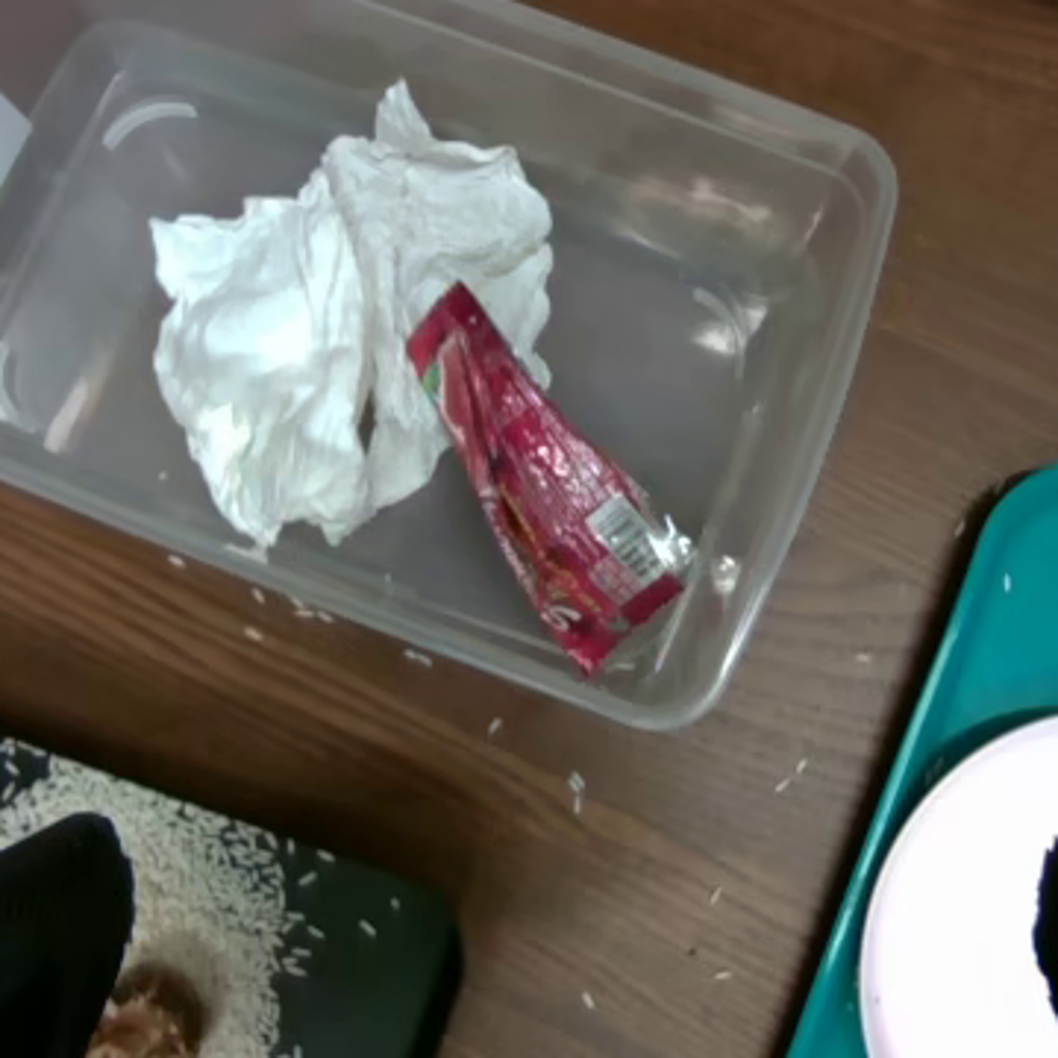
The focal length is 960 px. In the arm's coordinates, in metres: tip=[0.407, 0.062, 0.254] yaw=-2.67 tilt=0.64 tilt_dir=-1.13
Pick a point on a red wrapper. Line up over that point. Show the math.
Red wrapper: at (595, 556)
Spot straight below the gripper: (568, 757)
Offset right in the image ~ 0.008 m
Offset up in the image ~ 0.071 m
Image right, in the arm's axes = (cos(yaw), sin(yaw)) = (cos(-2.67), sin(-2.67)) = (-0.891, -0.454)
Image up, in the arm's axes = (-sin(yaw), cos(yaw)) = (0.454, -0.891)
Move = offset right * image right + offset up * image up = 0.008 * (-0.891, -0.454) + 0.071 * (0.454, -0.891) = (0.025, -0.067) m
Goal = tip + move = (0.407, 0.062) + (0.025, -0.067) = (0.432, -0.005) m
Distance to move = sqrt(0.025**2 + (-0.067)**2) = 0.072 m
Already lined up (within 0.02 m)? 0.072 >= 0.02, so no
